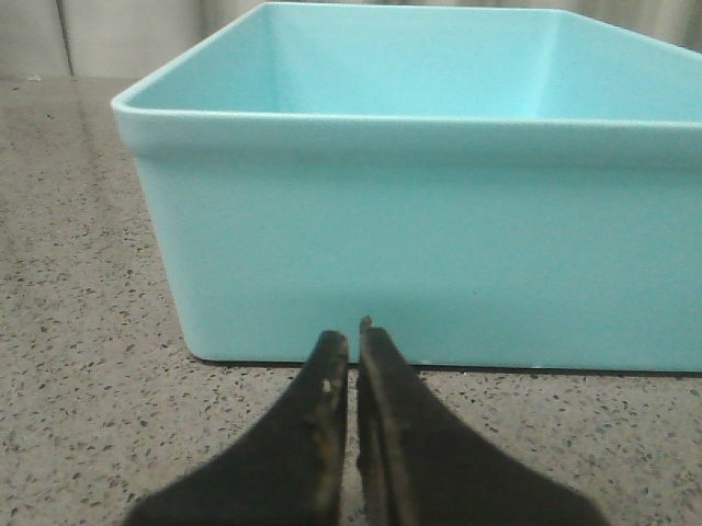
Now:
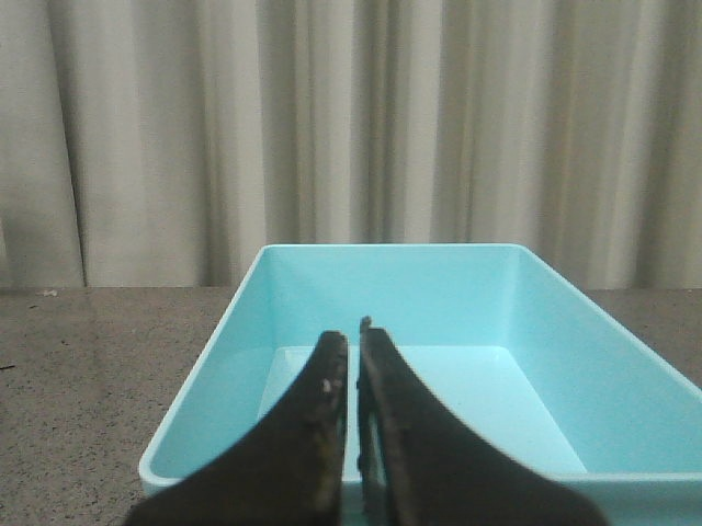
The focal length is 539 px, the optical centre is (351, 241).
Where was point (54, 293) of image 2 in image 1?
[38, 78]
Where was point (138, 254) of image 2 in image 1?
[126, 39]
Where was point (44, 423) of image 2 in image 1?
[28, 177]
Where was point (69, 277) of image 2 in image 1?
[53, 64]
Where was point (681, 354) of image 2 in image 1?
out of view
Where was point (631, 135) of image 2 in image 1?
out of view
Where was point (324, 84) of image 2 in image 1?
out of view
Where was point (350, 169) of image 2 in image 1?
out of view
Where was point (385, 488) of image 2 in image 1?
on the gripper
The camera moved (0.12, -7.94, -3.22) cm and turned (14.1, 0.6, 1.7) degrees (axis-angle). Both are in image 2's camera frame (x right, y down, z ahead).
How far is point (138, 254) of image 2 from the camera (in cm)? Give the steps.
Match in image 1: (126, 39)
Lens distortion: small
With the camera's turn undone = (126, 39) rotated by (-14.1, -0.6, -1.7) degrees = (129, 186)
Disparity in y = 186 - 254 = -68 px
Pixels from centre = 186 - 241 = -55 px
Depth = (focal length * move down - pixels from centre * move ahead) / disparity = (539 * (-7.94) - (-55) * (-3.22)) / (-68) = (-4279.66 - 177.1) / (-68) = -4456.76 / (-68) = 65.5 cm
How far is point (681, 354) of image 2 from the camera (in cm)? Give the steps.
Match in image 1: out of view, so can't triangulate
Estimated depth: about 52.5 cm
